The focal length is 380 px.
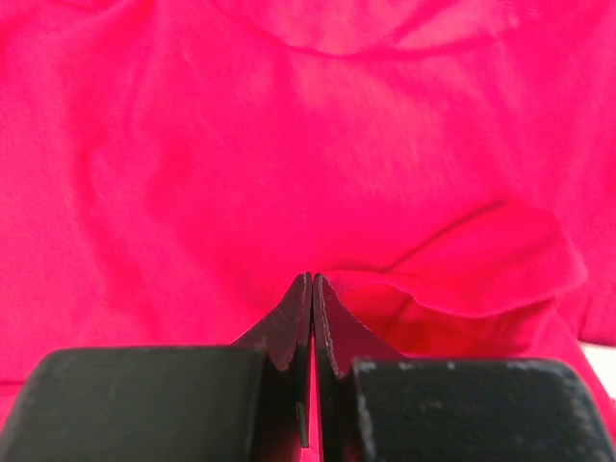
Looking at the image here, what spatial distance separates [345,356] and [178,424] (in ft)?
0.155

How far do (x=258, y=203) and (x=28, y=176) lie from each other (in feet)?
0.350

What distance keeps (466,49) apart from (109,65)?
0.155 meters

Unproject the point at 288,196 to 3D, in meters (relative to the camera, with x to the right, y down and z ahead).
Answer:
(-0.013, -0.019, 0.181)

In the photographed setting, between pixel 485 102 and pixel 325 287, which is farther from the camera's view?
pixel 485 102

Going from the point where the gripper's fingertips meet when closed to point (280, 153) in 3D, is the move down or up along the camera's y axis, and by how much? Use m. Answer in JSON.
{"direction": "up", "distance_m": 0.057}

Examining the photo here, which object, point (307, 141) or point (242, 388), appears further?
point (307, 141)

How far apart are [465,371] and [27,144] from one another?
8.11 inches

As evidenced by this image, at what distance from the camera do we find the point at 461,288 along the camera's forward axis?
0.605ft

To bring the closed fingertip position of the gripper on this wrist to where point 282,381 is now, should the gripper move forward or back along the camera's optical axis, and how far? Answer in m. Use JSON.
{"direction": "back", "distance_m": 0.105}

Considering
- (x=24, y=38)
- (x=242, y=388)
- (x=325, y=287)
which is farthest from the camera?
(x=24, y=38)

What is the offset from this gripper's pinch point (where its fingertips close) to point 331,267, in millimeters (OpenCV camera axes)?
(9, -3, 39)

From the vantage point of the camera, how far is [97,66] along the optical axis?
15.8 cm

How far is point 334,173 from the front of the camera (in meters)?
0.180

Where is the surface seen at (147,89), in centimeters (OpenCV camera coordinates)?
(-7.3, -6.4, 16.4)

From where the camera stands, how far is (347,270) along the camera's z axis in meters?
0.189

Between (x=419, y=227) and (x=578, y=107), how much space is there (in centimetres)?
9.0

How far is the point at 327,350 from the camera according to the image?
7.7 cm

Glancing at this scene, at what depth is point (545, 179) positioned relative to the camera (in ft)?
0.590

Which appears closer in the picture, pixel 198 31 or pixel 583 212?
pixel 198 31

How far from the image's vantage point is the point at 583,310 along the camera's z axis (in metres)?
0.196

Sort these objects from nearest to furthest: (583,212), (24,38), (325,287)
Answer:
(325,287)
(24,38)
(583,212)

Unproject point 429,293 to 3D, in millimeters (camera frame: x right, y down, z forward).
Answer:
(56, 27, 186)

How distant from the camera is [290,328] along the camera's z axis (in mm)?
90

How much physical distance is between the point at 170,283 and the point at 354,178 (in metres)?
0.103

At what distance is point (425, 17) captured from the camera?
6.37 inches

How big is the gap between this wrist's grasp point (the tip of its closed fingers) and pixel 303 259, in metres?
0.039
